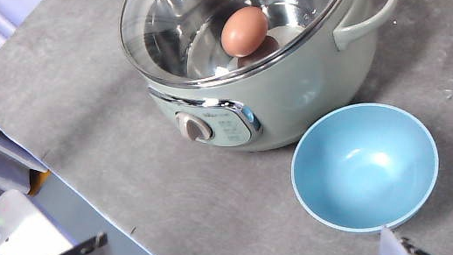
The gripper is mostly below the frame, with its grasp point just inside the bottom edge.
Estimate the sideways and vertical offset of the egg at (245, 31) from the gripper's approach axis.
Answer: Left by 0.2in, then up by 2.2in
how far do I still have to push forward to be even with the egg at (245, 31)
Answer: 13.0in
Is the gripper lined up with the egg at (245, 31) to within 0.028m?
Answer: No
